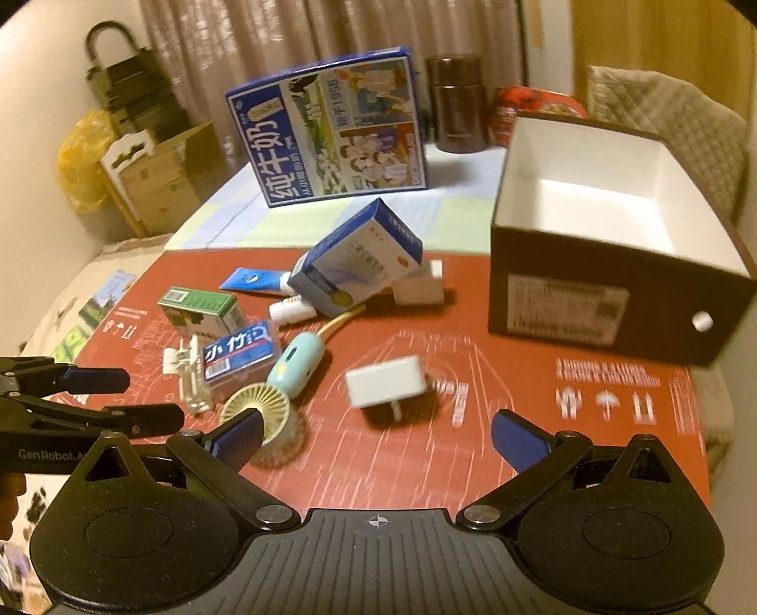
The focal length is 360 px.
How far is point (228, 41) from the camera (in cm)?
120.6
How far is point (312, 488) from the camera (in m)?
0.249
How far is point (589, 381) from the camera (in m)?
0.264
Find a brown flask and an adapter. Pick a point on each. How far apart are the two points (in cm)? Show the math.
Brown flask: pixel (456, 104), depth ≈ 53.7 cm
Adapter: pixel (386, 381), depth ≈ 25.4 cm
Gap across the image ≈ 46.1 cm
Depth gap = 53.7 - 25.4 = 28.3 cm
Total distance = √(gap across the image² + depth gap²) = √(46.1² + 28.3²) = 54.1 cm
